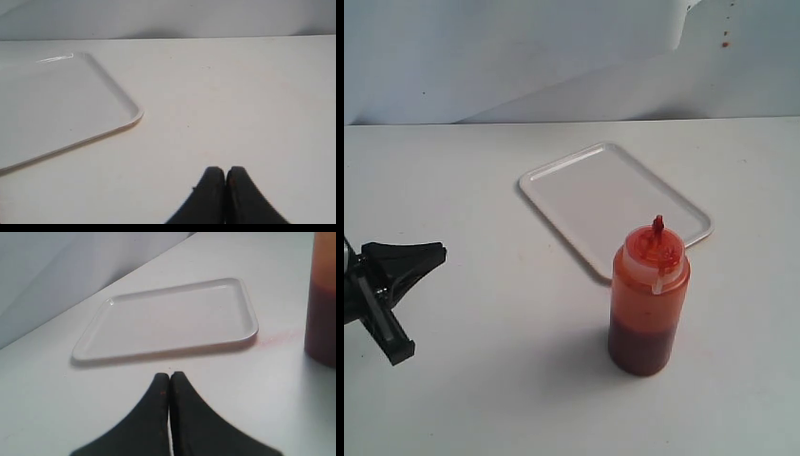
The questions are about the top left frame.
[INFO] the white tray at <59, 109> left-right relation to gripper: Left
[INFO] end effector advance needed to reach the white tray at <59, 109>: 35 cm
